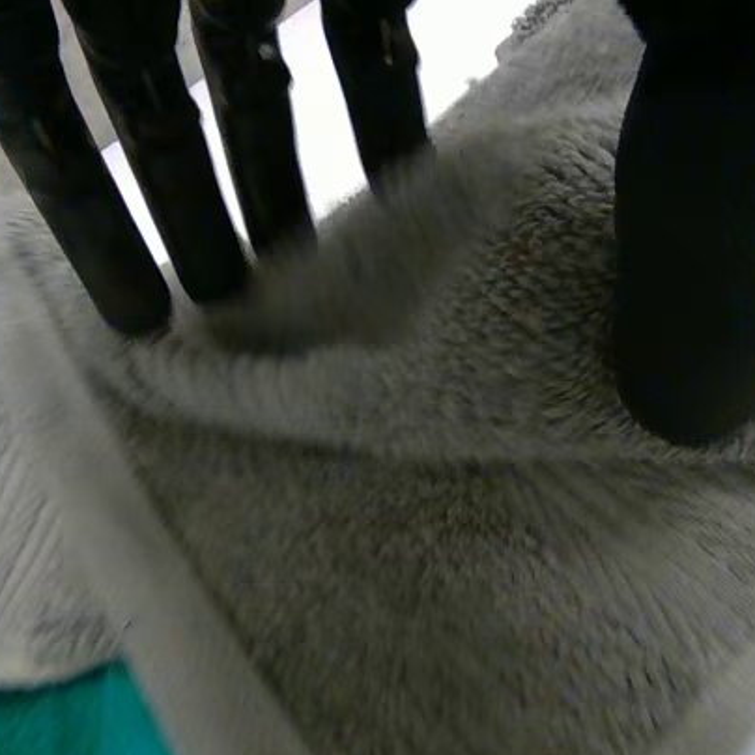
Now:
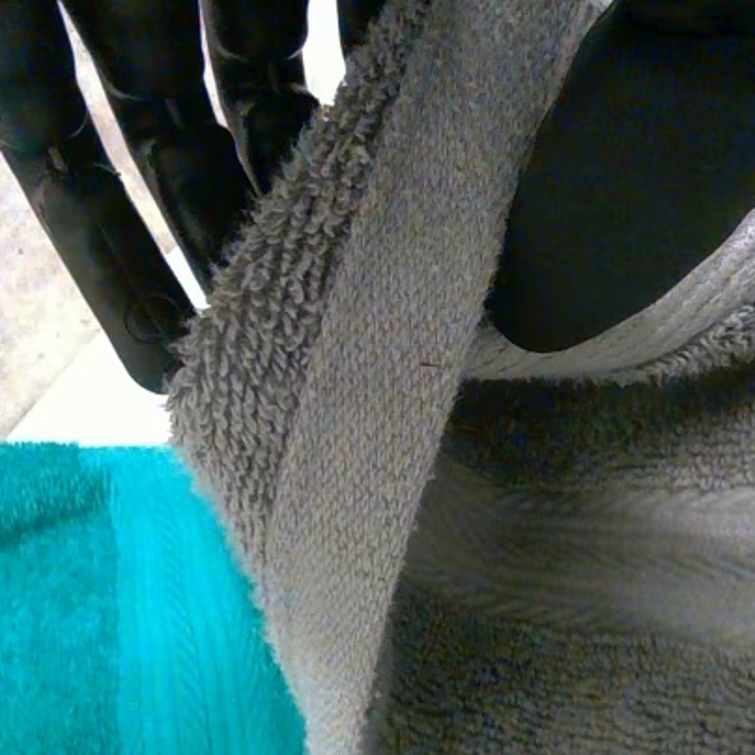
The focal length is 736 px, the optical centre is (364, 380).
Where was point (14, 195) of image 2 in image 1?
out of view
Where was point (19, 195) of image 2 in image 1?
out of view
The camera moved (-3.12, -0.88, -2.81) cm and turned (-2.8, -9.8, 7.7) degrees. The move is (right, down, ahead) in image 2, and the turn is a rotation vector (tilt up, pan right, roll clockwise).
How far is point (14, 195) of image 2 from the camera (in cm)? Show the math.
Match in image 1: out of view, so can't triangulate
Depth: about 56.0 cm
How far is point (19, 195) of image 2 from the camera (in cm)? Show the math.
Match in image 1: out of view, so can't triangulate
Depth: about 56.3 cm
